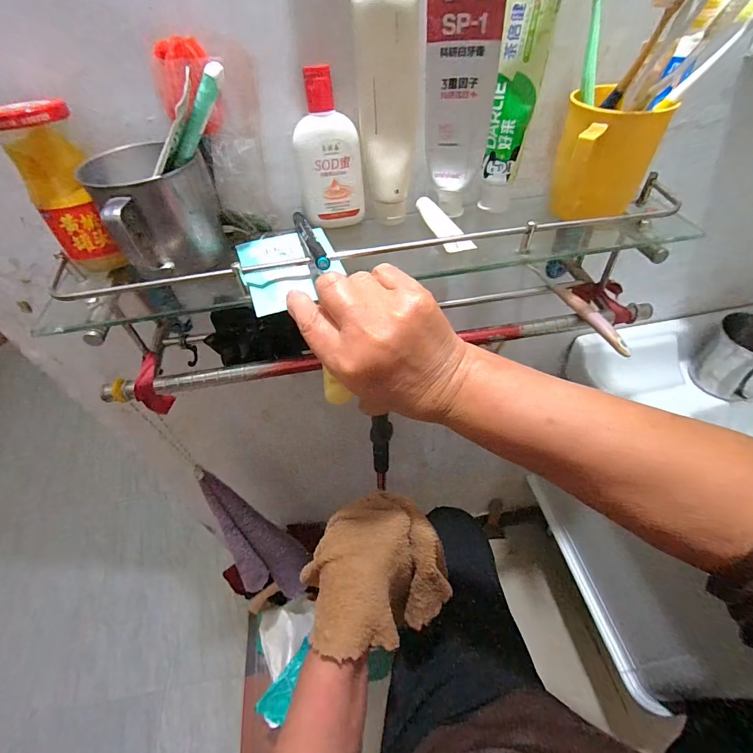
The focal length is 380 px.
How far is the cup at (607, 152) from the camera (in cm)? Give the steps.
Endpoints: (610, 84), (573, 220)
Physical size ≈ 12.5 cm
Size in the image = √((610 − 573)² + (220 − 84)²) = 141 px
Distance from the camera = focal length × physical size ÷ size in the image = 380 × 12.5 ÷ 141 = 33.7 cm
